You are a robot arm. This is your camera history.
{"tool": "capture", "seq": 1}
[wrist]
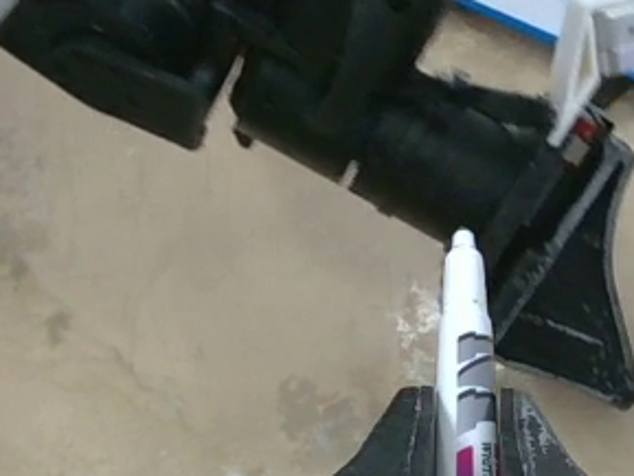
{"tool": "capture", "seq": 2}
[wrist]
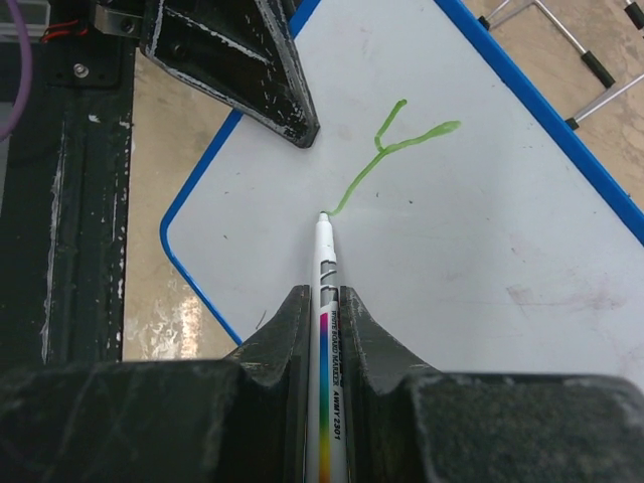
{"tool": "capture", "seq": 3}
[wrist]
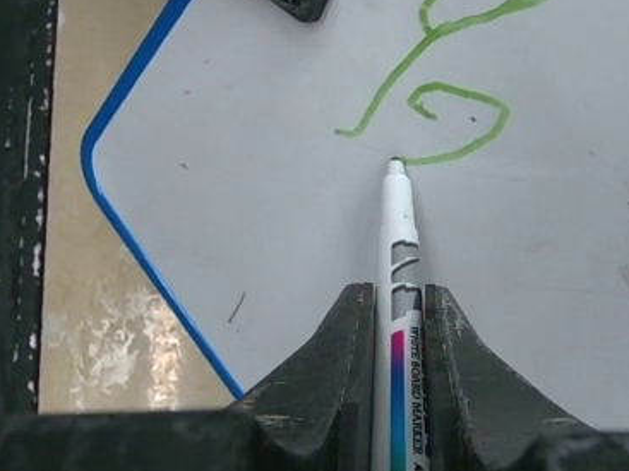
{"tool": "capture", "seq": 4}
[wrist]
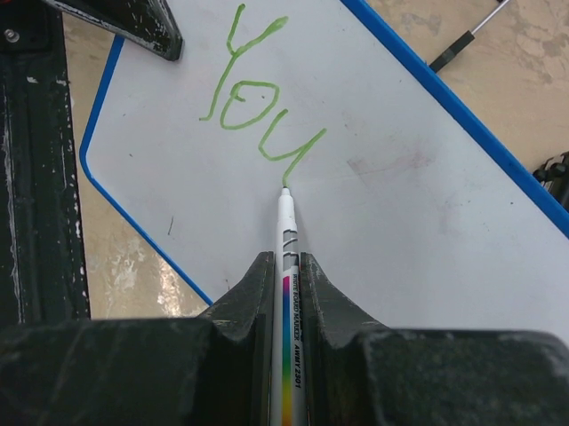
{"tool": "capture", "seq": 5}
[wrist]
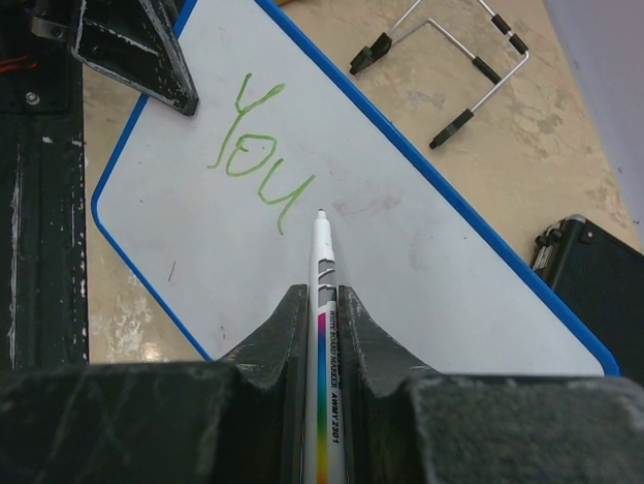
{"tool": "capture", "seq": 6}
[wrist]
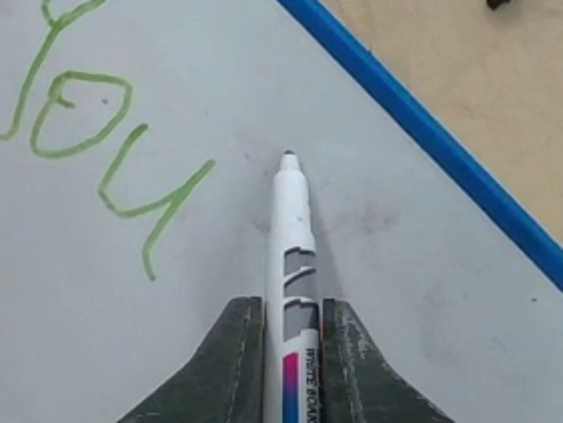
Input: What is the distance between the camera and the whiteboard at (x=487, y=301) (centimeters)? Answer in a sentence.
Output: The depth is 18.3 centimetres.
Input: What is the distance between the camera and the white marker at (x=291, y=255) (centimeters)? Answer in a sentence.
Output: I'd estimate 14.8 centimetres.
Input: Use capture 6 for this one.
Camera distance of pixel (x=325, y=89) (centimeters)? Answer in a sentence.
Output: I'd estimate 18.8 centimetres.
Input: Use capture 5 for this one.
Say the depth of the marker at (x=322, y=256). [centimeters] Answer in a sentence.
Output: I'd estimate 15.2 centimetres.
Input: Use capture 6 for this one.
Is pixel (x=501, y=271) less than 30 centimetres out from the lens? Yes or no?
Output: Yes
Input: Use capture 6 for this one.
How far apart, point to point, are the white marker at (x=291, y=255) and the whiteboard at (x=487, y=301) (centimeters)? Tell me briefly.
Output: 6.0 centimetres or so.
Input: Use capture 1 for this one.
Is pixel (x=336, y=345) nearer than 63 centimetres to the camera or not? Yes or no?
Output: Yes
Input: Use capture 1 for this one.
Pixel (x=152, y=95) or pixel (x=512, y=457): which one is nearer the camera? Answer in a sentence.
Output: That would be pixel (x=512, y=457).
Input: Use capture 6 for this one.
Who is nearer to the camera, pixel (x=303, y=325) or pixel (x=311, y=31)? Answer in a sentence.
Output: I'd say pixel (x=303, y=325).
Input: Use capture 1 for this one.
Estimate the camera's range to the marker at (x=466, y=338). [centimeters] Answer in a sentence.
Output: The marker at (x=466, y=338) sits about 14.5 centimetres away.
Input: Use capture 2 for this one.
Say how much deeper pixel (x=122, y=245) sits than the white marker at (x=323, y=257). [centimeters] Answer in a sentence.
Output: It's 22.7 centimetres farther away.
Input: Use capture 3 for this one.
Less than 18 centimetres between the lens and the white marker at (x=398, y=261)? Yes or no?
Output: Yes
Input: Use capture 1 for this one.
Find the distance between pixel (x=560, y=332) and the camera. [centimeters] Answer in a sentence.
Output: That's 35.4 centimetres.
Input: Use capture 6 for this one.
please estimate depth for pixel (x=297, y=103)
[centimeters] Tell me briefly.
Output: Estimated at 19.2 centimetres.
